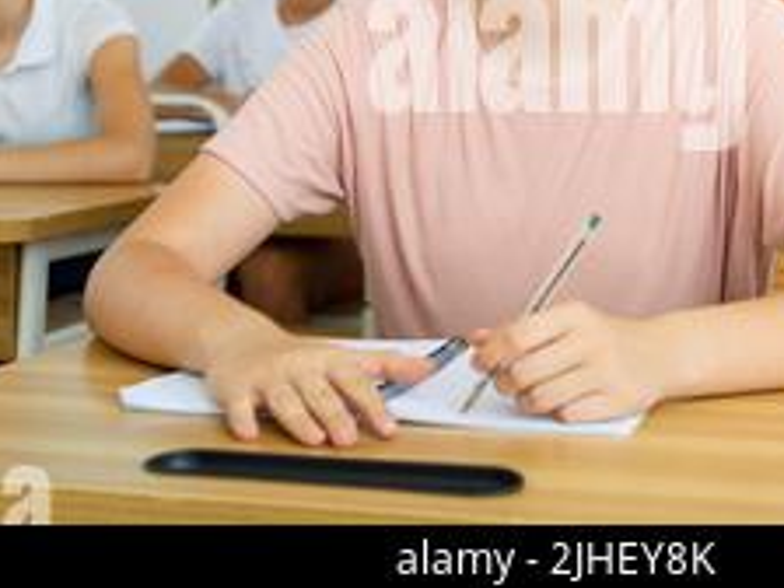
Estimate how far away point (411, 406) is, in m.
1.076
